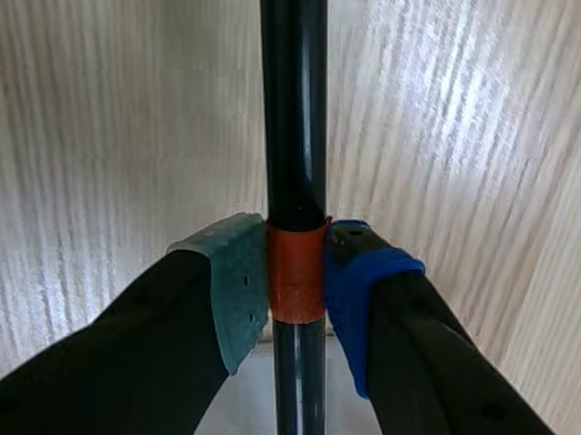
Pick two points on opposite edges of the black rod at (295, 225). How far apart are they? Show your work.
Real size ≈ 1.1 cm
Edge pixels: (267, 225), (324, 225)
Size in pixels = 324 − 267 = 57 px
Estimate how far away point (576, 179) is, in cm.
17.5
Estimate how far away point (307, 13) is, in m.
0.088
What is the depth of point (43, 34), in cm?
11.3
